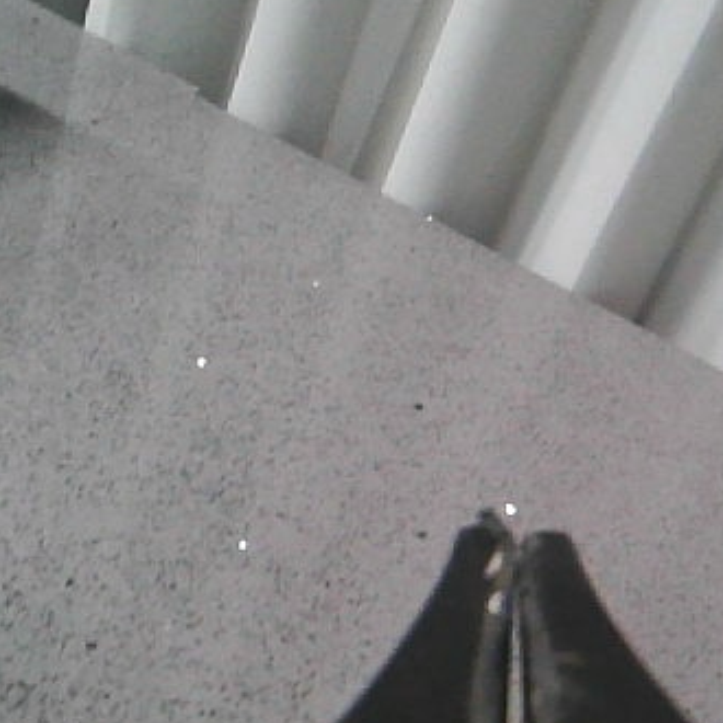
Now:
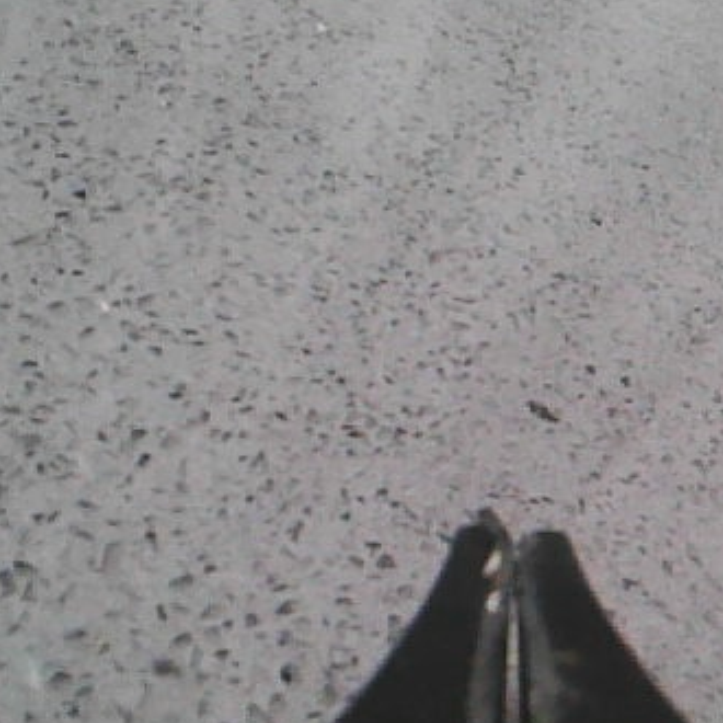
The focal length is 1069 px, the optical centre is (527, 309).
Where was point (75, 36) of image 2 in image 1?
out of view
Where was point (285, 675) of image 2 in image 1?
out of view
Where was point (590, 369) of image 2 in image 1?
out of view
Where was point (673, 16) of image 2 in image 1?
hidden
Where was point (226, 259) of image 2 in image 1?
out of view
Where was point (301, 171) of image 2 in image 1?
out of view
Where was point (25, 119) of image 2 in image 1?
out of view
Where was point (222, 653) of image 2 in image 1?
out of view
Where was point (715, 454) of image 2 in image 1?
out of view
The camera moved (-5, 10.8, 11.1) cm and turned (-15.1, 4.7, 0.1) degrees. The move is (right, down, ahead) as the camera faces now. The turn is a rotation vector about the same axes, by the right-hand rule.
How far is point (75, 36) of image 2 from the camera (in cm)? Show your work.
In image 1: out of view, so can't triangulate
Depth by eye ≈ 20.7 cm
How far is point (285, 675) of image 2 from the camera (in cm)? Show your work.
In image 1: out of view, so can't triangulate
Depth by eye ≈ 13.5 cm
